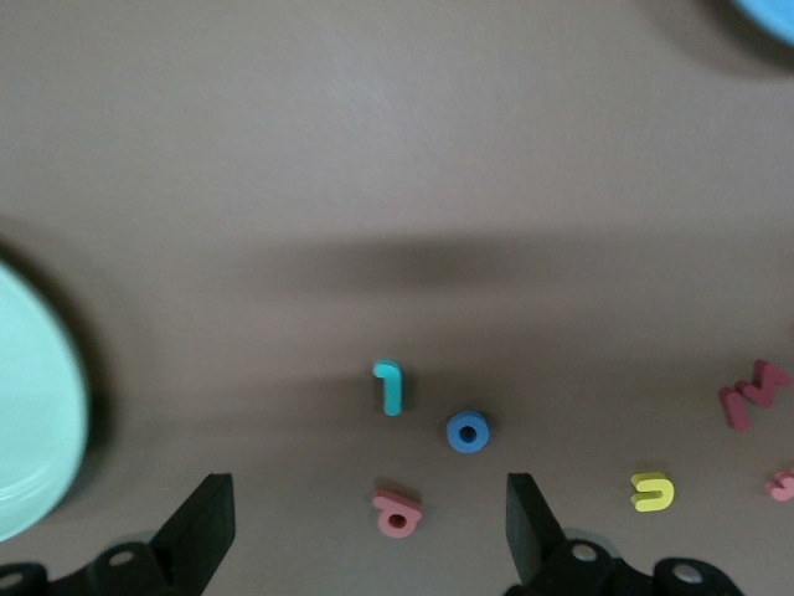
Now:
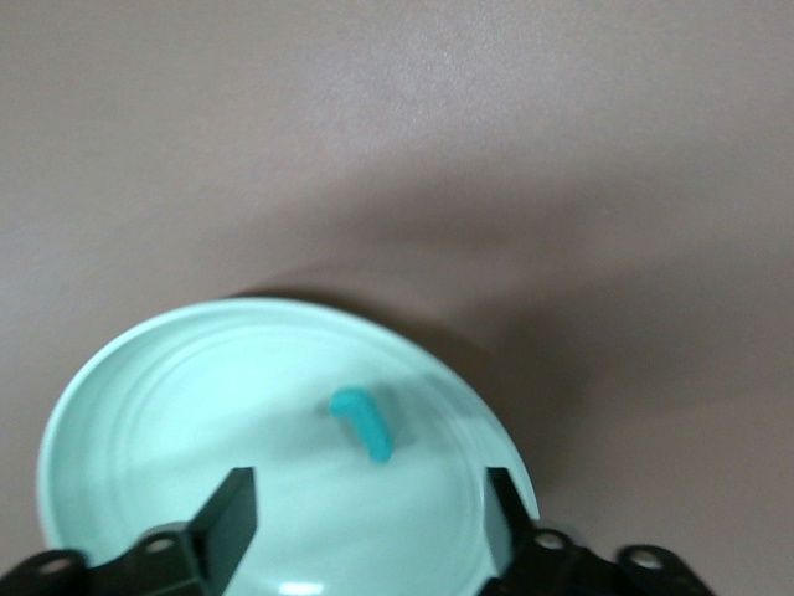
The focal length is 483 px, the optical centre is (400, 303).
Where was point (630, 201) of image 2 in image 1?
[201, 240]
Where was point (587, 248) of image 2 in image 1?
[171, 261]
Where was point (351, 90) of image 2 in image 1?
[37, 114]
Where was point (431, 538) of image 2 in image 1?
[34, 429]
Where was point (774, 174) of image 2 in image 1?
[283, 250]
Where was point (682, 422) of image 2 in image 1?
[218, 389]
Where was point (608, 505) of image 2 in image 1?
[165, 435]
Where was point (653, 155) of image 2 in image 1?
[217, 217]
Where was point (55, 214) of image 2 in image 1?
out of view
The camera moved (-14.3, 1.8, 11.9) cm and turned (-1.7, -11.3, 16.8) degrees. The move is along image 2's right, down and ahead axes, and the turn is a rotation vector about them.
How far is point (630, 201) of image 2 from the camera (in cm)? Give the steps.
Match in image 1: (201, 240)
Lens distortion: small
With the camera's turn undone = (201, 240) rotated by (1.7, 11.3, -16.8) degrees = (293, 273)
Parallax in x = 293 − 630 = -337 px
Pixels from centre = 293 − 400 = -107 px
Depth = (focal length × move right − pixels from centre × move ahead) / parallax = (483 × (-14.3) − (-107) × 11.9) / (-337) = (-6906.9 − (-1273.3)) / (-337) = -5633.6 / (-337) = 16.7 cm
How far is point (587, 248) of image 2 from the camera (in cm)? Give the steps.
Match in image 1: (171, 261)
Lens distortion: small
With the camera's turn undone = (171, 261) rotated by (1.7, 11.3, -16.8) degrees = (274, 300)
Parallax in x = 274 − 587 = -313 px
Pixels from centre = 274 − 400 = -126 px
Depth = (focal length × move right − pixels from centre × move ahead) / parallax = (483 × (-14.3) − (-126) × 11.9) / (-313) = (-6906.9 − (-1499.4)) / (-313) = -5407.5 / (-313) = 17.3 cm
